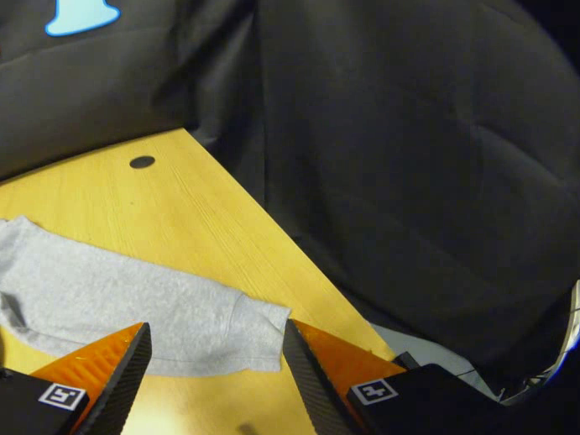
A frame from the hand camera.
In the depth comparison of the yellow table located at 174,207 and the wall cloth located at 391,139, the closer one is the yellow table.
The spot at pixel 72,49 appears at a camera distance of 32.4 centimeters.
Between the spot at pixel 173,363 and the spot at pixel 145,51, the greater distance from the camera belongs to the spot at pixel 145,51.
